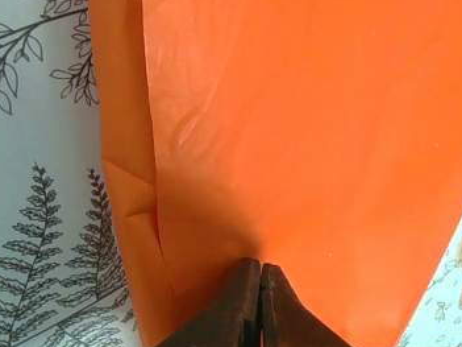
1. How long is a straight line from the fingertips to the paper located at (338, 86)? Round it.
About 2 in from the paper located at (338, 86).
